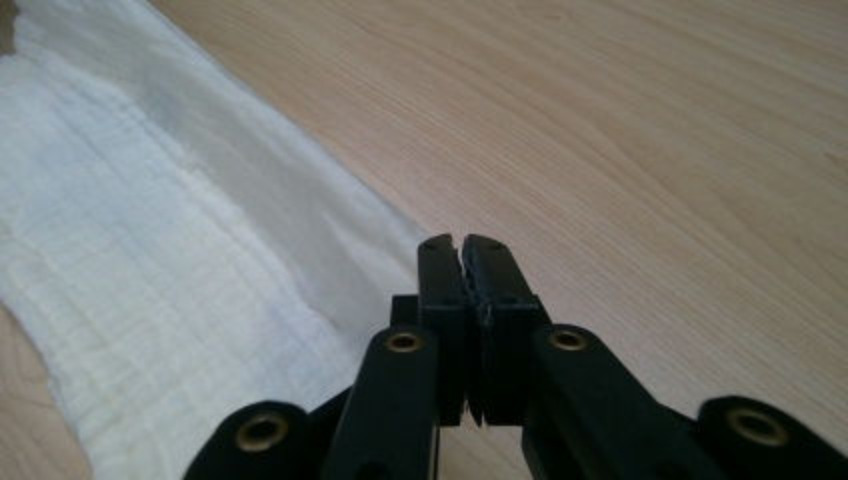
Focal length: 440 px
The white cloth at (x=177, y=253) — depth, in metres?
Roughly 0.176 m from the viewpoint.
